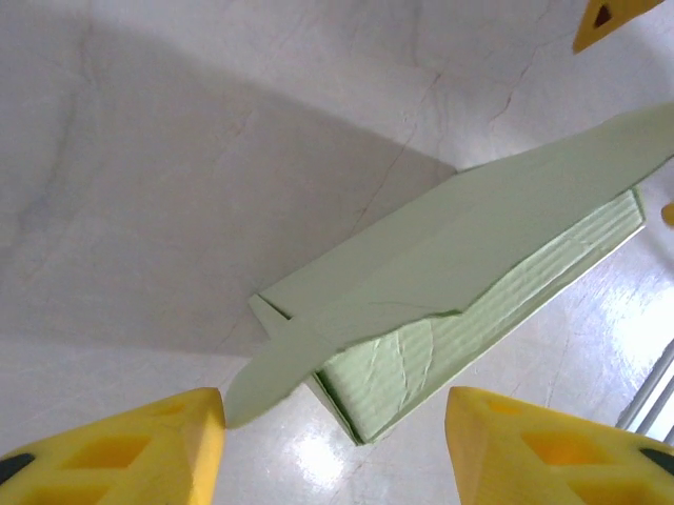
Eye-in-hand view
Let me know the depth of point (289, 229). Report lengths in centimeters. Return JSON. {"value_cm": 22.2}
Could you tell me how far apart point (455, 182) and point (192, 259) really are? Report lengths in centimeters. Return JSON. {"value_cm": 14.8}
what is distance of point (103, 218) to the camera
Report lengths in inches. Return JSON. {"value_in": 7.6}
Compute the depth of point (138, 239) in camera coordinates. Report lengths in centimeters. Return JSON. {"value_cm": 19.8}
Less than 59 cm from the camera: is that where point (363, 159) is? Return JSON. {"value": true}
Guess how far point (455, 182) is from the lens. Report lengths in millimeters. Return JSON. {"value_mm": 233}
